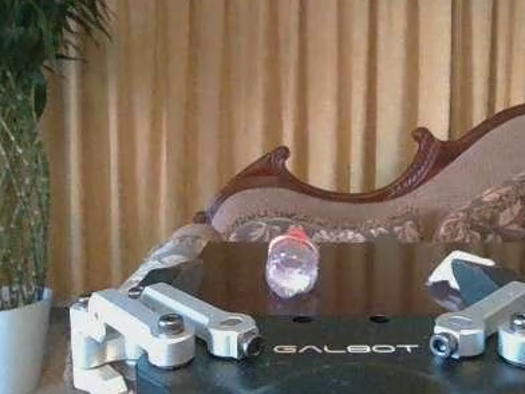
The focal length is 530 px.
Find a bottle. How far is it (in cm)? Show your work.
Pixel: (292, 255)
Edge pixels: (267, 263), (318, 263)
Span in pixels = 318 − 267 = 51 px
Real span ≈ 6.4 cm
Depth = focal length × real span ÷ span in pixels = 530 × 6.4 ÷ 51 = 66.5 cm
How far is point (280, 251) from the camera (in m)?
0.660
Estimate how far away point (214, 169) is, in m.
2.648
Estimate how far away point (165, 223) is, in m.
2.668
